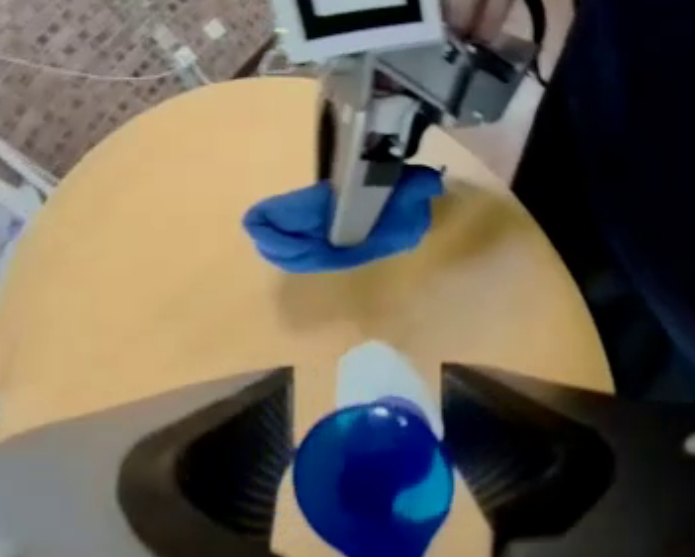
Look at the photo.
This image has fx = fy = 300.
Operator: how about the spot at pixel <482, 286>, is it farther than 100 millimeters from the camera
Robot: Yes.
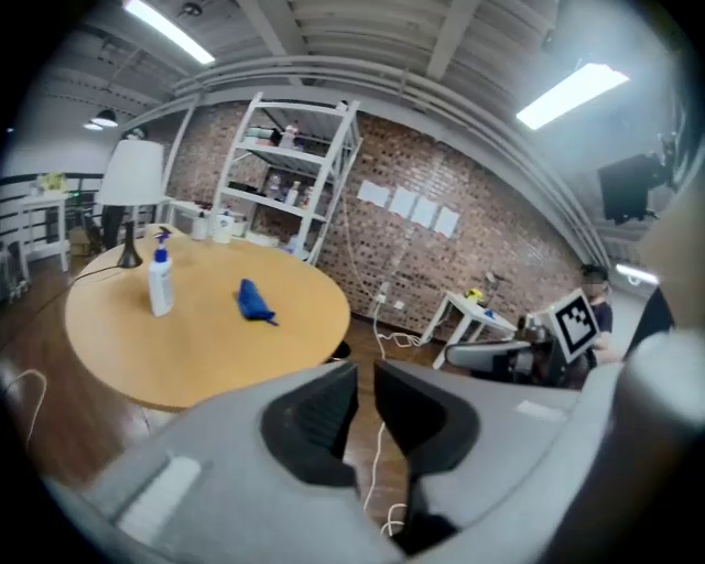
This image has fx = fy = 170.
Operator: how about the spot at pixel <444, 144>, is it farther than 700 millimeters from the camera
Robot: Yes.
